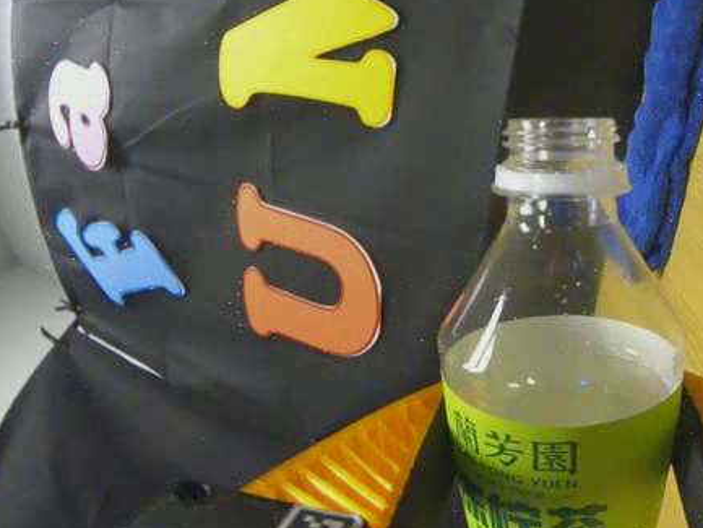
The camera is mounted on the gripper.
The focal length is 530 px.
Input: Along the viewing direction, how far away is the surface at 219,111 (inches)? Round it.
Output: 30
Input: depth of the surface at 203,104
(Unit: inches) Round it.
Output: 31
Input: Find the distance between the surface at 676,199 and the camera. (Unit: inches) Round it.
Output: 15
